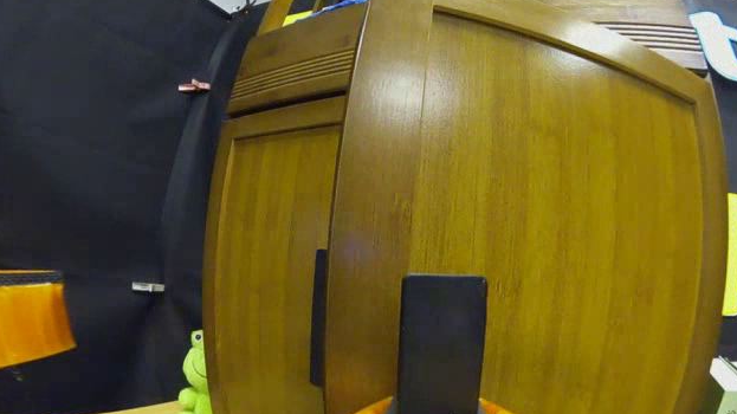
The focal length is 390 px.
Please report the distance between the lens and point x=133, y=335. [millimeters] No need to be exact. -> Its depth is about 868 mm.
By what amount is point x=193, y=295 deeper than point x=295, y=122, in millimeters? No need to be exact. -> Estimated 617 mm.
Order point x=133, y=263 and point x=187, y=122 by distance to the camera: which is closest? -> It looks like point x=133, y=263 is nearer.
Depth reading at point x=134, y=115, in millimeters? No need to be exact. -> Depth: 912 mm.
Estimate, in the real 3D scene, the distance from point x=133, y=263 to point x=134, y=115. [millimeters] No need to be exact. -> 463 mm or so.
